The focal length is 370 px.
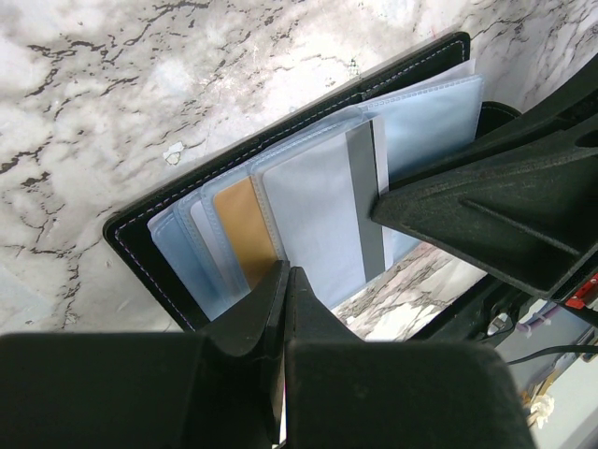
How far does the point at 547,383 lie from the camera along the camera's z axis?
0.667 m

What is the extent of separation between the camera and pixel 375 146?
147 mm

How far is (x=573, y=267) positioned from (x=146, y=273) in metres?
0.159

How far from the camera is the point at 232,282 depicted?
0.142 metres

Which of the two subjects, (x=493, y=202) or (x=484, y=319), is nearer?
(x=493, y=202)

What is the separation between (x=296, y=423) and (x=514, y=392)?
19 mm

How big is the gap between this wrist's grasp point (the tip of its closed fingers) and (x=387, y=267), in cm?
6.6

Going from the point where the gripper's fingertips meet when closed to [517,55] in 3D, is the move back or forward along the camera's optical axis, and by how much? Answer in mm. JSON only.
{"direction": "forward", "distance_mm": 32}

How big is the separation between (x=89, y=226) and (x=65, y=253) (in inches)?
0.44

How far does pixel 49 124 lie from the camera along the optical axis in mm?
94

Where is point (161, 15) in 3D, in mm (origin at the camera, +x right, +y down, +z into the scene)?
(-37, -56, 95)

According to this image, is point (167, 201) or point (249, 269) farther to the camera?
point (249, 269)

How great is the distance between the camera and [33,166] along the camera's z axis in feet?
0.318

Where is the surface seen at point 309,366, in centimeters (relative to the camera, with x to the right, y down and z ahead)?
(0.1, 1.2, 3.1)

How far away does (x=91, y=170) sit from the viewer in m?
0.105

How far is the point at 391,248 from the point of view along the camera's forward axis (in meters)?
0.186

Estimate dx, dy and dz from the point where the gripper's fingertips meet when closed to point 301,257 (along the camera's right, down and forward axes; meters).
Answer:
(0.006, -0.007, 0.006)

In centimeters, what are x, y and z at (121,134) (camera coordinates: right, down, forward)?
(-5.2, -2.7, 10.4)

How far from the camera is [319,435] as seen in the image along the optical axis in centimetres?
2.8

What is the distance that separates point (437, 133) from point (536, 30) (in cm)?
8.1

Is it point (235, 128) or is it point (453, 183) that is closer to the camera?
point (235, 128)

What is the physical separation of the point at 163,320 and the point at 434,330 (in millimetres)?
229

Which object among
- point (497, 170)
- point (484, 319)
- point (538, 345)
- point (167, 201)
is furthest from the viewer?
point (538, 345)

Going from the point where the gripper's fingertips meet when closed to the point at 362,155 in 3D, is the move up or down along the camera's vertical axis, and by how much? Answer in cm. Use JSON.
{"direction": "up", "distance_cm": 4.8}

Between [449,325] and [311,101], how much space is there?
0.253 m

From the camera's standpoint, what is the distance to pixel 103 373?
0.101 ft

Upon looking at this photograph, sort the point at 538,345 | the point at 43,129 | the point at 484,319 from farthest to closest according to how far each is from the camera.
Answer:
the point at 538,345 → the point at 484,319 → the point at 43,129
